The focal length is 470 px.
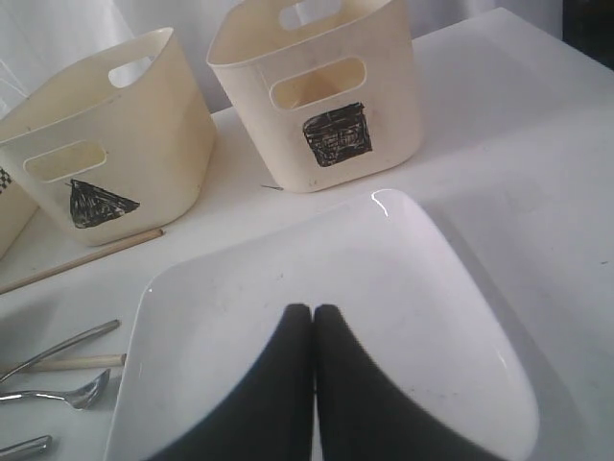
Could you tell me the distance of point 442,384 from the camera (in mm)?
271

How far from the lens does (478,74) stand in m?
0.54

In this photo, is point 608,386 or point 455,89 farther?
point 455,89

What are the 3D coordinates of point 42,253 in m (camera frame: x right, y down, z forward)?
(-0.315, 0.050, 0.571)

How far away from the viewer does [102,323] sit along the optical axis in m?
0.43

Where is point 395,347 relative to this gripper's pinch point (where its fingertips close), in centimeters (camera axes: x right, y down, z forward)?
(5.5, 5.2, 17.9)

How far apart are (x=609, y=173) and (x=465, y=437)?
0.757ft

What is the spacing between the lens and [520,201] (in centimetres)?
36.3

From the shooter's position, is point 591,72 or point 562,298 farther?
point 591,72

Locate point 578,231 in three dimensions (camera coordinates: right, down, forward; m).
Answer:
(0.184, 0.014, 0.323)

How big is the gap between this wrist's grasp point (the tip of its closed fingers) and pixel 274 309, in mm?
245

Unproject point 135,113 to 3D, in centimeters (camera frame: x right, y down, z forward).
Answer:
(-15.9, -9.1, 44.4)

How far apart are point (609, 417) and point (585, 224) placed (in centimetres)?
13.9

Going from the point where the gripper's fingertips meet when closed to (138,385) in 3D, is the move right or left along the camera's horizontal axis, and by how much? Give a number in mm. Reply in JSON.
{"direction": "left", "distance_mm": 119}

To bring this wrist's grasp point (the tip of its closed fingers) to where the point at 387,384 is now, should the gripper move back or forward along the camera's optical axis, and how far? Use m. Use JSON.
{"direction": "back", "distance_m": 0.039}

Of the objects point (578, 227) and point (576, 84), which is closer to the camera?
point (578, 227)

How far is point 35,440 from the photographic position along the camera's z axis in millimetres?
344

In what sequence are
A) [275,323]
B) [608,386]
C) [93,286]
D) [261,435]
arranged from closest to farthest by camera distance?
[261,435] → [608,386] → [275,323] → [93,286]

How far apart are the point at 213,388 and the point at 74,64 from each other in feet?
1.66

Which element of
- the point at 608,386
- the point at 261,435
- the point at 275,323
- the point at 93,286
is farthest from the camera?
the point at 93,286

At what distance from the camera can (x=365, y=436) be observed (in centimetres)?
6.4

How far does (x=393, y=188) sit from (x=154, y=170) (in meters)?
0.24

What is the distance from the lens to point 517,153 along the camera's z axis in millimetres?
407

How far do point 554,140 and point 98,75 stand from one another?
0.57 m

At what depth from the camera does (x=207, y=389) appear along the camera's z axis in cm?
32.5

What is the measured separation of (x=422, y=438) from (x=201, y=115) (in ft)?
1.96

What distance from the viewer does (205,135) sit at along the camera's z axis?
622 mm
